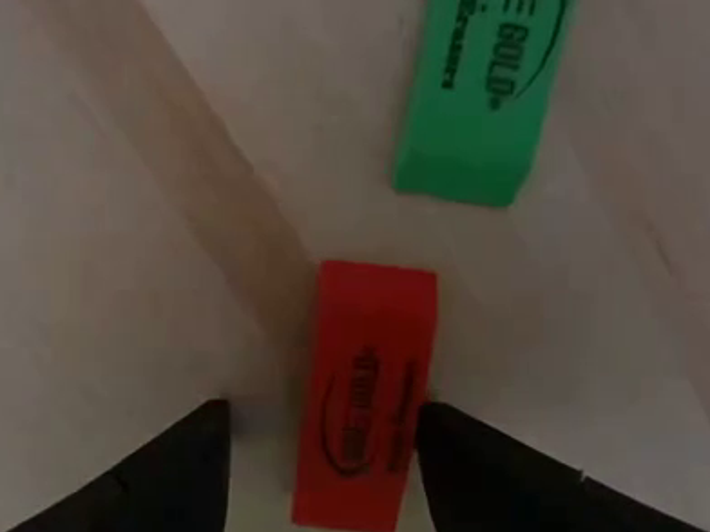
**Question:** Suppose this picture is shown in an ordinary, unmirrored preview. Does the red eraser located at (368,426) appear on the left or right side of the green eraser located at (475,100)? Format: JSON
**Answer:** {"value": "left"}

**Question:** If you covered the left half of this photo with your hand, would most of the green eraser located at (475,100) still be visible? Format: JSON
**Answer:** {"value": "yes"}

